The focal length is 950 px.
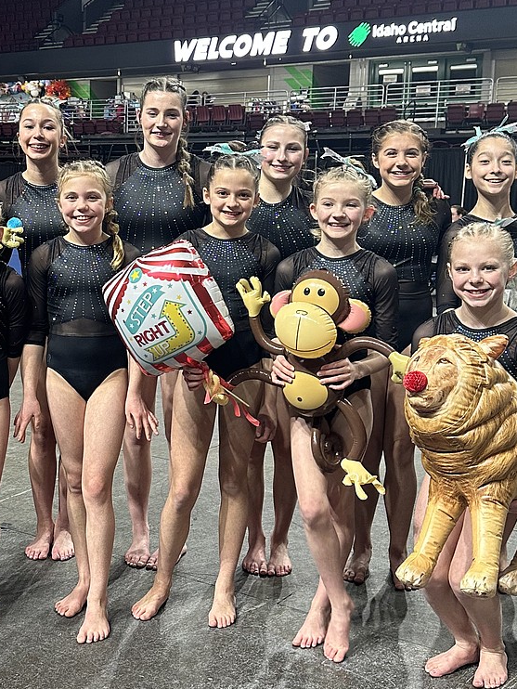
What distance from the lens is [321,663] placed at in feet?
11.3

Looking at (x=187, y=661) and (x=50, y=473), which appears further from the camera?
(x=50, y=473)

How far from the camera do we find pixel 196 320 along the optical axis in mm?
3221

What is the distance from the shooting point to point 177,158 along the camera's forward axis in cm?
404

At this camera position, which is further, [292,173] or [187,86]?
[187,86]

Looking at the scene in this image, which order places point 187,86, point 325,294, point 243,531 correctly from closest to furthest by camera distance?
point 325,294, point 243,531, point 187,86

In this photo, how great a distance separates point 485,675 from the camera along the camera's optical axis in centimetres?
332

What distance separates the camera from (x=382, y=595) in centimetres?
410

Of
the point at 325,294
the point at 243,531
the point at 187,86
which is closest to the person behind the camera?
the point at 325,294

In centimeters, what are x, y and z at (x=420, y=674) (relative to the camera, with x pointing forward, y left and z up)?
(339, -56, -115)

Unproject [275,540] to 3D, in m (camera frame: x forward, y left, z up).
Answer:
(4.33, -0.07, -0.89)

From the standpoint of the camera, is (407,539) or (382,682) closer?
(382,682)

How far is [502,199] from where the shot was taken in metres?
4.07

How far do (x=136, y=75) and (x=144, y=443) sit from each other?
2142cm

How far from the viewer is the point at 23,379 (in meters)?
3.78

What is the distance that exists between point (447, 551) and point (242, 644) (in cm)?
85

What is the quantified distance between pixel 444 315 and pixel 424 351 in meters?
0.62

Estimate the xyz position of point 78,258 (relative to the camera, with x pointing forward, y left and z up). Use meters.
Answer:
(3.60, 0.70, 0.33)

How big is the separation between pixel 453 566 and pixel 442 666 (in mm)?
376

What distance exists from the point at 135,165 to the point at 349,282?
1157 millimetres

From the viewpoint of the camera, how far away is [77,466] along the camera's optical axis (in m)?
3.83

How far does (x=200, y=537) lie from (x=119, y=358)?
55.7 inches

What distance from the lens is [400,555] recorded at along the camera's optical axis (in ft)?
13.8
